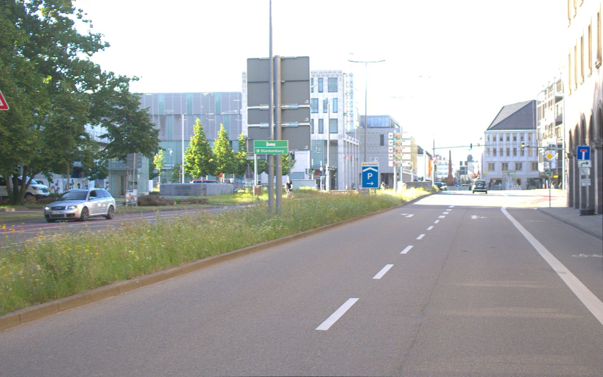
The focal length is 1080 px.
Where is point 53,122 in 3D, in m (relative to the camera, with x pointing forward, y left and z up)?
(59.74, 13.68, 3.40)

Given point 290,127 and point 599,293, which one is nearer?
point 599,293

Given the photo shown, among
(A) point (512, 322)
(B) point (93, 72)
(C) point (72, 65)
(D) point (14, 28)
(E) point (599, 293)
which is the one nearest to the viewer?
(A) point (512, 322)

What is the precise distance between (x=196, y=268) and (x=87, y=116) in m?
42.9

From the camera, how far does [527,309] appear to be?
1304 cm

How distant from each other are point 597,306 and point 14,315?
718cm

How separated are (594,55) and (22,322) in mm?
44771

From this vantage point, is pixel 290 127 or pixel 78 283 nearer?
pixel 78 283

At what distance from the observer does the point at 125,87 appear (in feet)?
225

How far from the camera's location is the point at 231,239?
68.5 feet

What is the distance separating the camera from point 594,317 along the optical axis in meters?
12.4

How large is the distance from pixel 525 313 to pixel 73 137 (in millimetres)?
48733

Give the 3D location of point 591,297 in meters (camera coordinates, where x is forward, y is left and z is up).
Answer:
(14.59, -3.96, -1.51)

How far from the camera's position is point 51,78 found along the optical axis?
6191 centimetres

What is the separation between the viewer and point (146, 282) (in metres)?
14.2

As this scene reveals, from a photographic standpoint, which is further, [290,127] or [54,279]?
[290,127]

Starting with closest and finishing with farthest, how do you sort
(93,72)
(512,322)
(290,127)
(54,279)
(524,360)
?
(524,360) → (512,322) → (54,279) → (290,127) → (93,72)

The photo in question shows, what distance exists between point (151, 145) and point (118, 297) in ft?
181

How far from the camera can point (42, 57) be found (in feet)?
235

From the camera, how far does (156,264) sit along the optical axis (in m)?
15.6

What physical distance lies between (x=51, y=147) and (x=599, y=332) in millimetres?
50363

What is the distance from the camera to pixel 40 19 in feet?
218

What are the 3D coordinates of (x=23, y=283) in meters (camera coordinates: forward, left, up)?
(12.44, 3.19, -1.13)
